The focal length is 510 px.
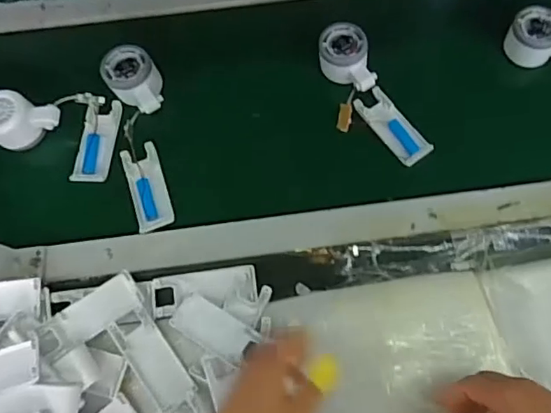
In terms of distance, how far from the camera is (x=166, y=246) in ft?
2.014

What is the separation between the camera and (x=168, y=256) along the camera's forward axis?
2.012 ft

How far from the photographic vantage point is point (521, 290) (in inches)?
20.26

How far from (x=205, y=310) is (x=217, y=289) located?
0.023m

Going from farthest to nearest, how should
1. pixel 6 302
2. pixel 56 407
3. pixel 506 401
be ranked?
pixel 6 302 > pixel 56 407 > pixel 506 401

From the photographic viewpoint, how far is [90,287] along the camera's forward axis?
0.579 meters

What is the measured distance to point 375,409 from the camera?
501 mm

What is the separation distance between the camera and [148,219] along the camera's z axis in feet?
1.957

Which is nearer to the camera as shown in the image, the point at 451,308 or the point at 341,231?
the point at 451,308

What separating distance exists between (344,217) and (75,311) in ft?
0.962

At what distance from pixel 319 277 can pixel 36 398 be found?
0.924 feet

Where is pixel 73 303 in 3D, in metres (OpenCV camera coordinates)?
(-0.201, 0.095, 0.564)

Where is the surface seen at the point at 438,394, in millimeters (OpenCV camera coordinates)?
(160, 180, 502)

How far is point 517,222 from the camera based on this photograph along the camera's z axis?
1.788ft

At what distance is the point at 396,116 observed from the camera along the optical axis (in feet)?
1.953

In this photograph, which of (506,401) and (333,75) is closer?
(506,401)

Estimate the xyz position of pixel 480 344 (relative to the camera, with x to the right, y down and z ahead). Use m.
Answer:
(0.207, 0.136, 0.509)

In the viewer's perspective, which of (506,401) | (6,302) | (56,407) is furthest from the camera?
(6,302)

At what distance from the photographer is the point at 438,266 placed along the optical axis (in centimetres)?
54.4

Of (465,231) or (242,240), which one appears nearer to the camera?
(465,231)

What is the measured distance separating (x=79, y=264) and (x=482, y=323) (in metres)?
0.435

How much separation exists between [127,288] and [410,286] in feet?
0.963

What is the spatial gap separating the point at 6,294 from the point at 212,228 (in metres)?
0.214
